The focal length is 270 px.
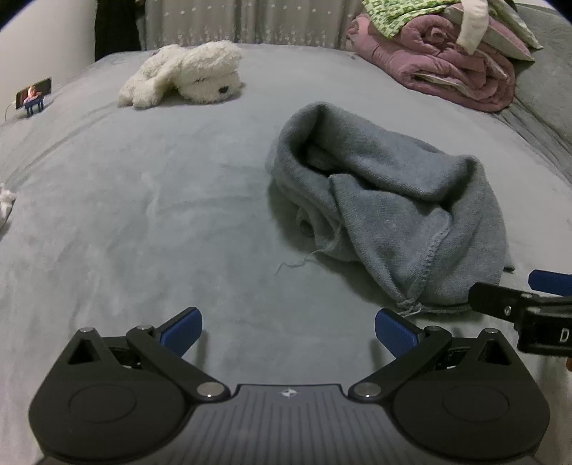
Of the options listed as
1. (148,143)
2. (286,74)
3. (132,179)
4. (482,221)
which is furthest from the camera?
(286,74)

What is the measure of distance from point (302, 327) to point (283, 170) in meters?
0.11

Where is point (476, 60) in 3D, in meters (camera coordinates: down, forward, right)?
(-0.656, 0.578, 0.659)

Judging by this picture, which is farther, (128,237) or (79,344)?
(128,237)

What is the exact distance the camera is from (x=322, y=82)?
57.3cm

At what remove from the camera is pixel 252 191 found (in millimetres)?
252

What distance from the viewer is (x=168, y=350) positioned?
3.07 inches

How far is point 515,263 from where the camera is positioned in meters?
0.22

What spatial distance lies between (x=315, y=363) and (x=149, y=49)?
2747 mm

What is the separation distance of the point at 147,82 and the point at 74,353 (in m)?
0.53

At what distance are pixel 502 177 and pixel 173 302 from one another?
0.54 meters

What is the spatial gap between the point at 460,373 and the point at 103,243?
0.853 feet

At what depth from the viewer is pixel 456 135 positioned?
0.46 meters

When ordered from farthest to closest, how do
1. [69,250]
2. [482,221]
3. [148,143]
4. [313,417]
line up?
[148,143]
[69,250]
[482,221]
[313,417]

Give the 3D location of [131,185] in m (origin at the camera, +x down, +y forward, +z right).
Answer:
(-0.070, 0.252, -0.173)

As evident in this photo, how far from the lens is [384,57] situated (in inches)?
29.93

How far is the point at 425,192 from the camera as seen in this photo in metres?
0.18

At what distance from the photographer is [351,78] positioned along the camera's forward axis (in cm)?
64.9

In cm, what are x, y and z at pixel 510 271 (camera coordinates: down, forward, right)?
(2.5, 21.3, 24.0)

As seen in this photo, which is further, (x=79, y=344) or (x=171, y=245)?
(x=171, y=245)

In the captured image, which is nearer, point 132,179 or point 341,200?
point 341,200

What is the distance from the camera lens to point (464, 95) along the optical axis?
2.242 ft

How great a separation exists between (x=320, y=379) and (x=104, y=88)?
894 millimetres
